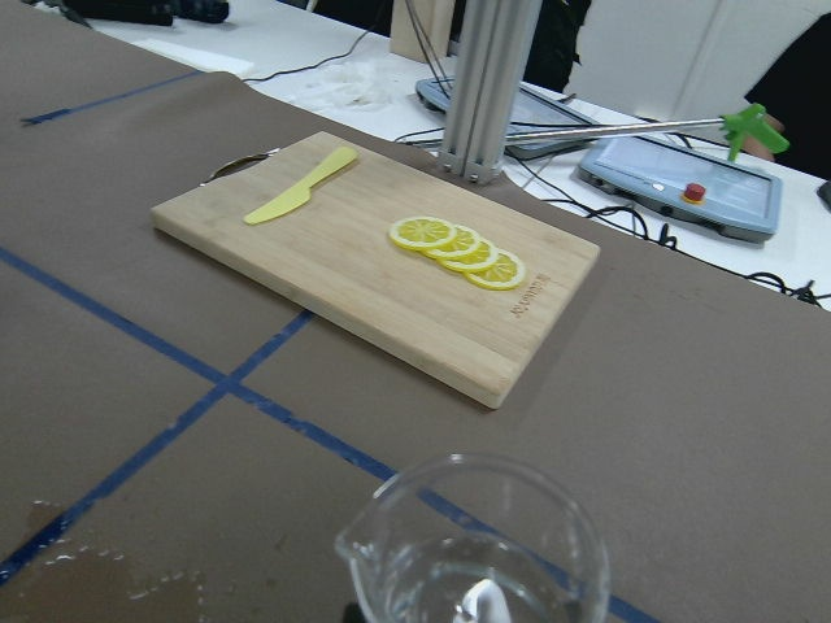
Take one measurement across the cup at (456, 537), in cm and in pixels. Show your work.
True span ≈ 15.1 cm
Edge pixels: (336, 537), (600, 537)
Span in the image = 600 − 336 = 264 px
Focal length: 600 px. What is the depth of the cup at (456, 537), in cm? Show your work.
Distance = focal length × true span / span in the image = 600 × 15.1 / 264 = 34.3 cm
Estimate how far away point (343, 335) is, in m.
0.45
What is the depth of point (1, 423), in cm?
34.5
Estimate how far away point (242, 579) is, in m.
0.30
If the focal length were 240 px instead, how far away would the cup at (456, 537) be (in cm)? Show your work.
Distance = focal length × true span / span in the image = 240 × 15.1 / 264 = 13.7 cm
